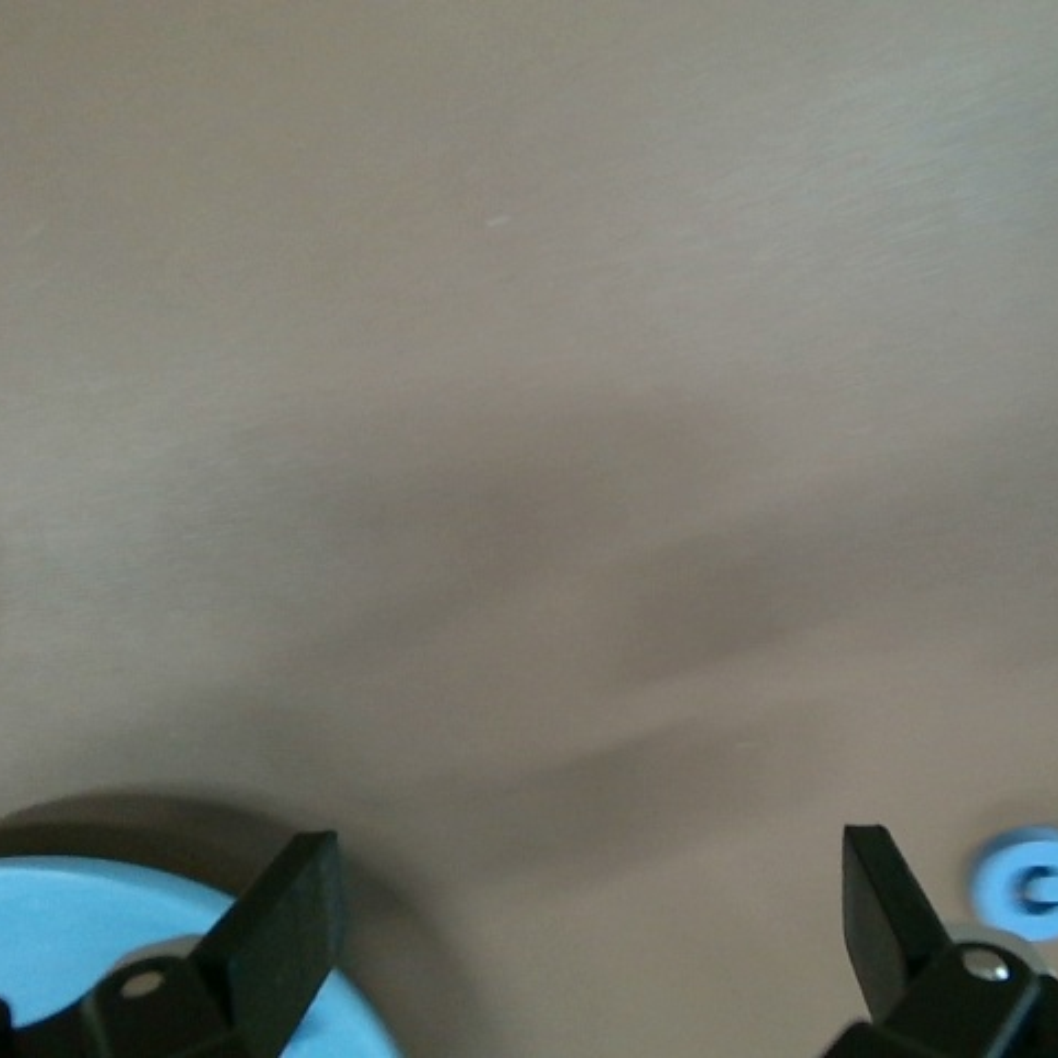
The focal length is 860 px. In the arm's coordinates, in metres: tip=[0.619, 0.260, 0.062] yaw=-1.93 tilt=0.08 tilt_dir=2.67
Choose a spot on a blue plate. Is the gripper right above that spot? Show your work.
Blue plate: at (49, 951)
Where the gripper would land: (607, 705)
Gap right in the picture ~ -0.157 m
Gap up in the picture ~ -0.068 m
Picture right, in the arm's axes = (cos(yaw), sin(yaw)) = (cos(-1.93), sin(-1.93)) = (-0.352, -0.936)
Picture up, in the arm's axes = (-sin(yaw), cos(yaw)) = (0.936, -0.352)
Move = gap right * picture right + gap up * picture up = -0.157 * (-0.352, -0.936) + (-0.068) * (0.936, -0.352) = (-0.008, 0.171) m
New position = tip + move = (0.619, 0.260) + (-0.008, 0.171) = (0.611, 0.431) m
Length of the move = sqrt((-0.008)**2 + 0.171**2) = 0.171 m
Lined up (within 0.02 m)? 0.171 >= 0.02, so no
